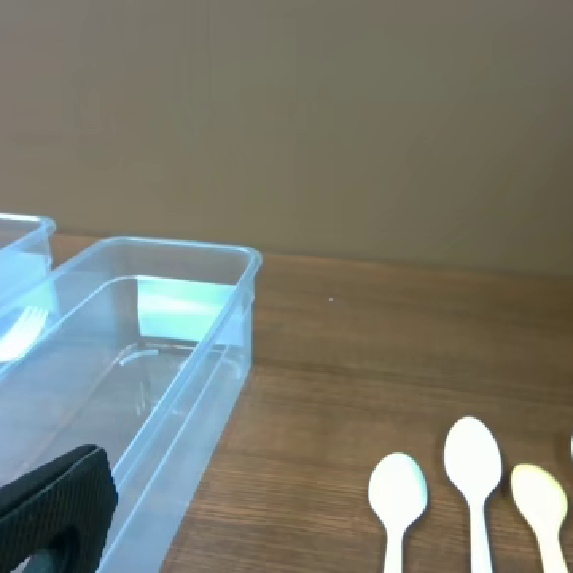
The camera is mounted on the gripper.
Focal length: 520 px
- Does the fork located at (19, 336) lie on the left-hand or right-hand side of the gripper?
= left
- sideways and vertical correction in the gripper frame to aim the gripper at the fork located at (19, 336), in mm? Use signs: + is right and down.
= -225, 98
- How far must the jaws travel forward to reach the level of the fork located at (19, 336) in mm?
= 216
